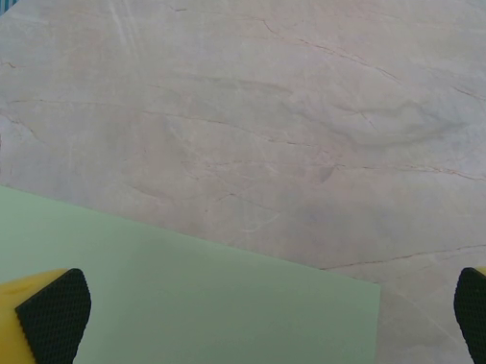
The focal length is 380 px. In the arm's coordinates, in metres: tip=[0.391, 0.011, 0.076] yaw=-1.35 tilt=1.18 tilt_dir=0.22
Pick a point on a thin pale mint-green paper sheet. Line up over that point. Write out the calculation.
Thin pale mint-green paper sheet: at (183, 305)
Going straight down, the gripper lands at: (268, 350)
Error right in the picture ~ -0.032 m
Error up in the picture ~ 0.015 m
Picture right, in the arm's axes = (cos(yaw), sin(yaw)) = (cos(-1.35), sin(-1.35)) = (0.219, -0.976)
Picture up, in the arm's axes = (-sin(yaw), cos(yaw)) = (0.976, 0.219)
Move = error right * picture right + error up * picture up = -0.032 * (0.219, -0.976) + 0.015 * (0.976, 0.219) = (0.008, 0.035) m
New position = tip + move = (0.391, 0.011) + (0.008, 0.035) = (0.399, 0.046) m
Distance to move = sqrt(0.008**2 + 0.035**2) = 0.036 m
Already lined up (within 0.02 m)? 0.036 >= 0.02, so no
